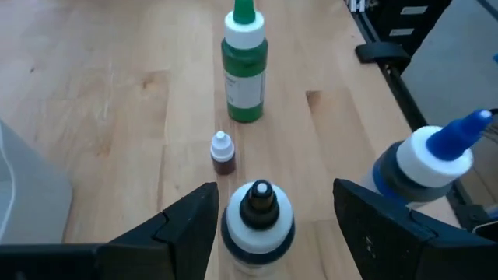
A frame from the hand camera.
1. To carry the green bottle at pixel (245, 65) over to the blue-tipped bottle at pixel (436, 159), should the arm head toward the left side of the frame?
no
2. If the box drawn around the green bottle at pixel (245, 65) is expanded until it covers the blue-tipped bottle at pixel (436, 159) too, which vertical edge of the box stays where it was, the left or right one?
left
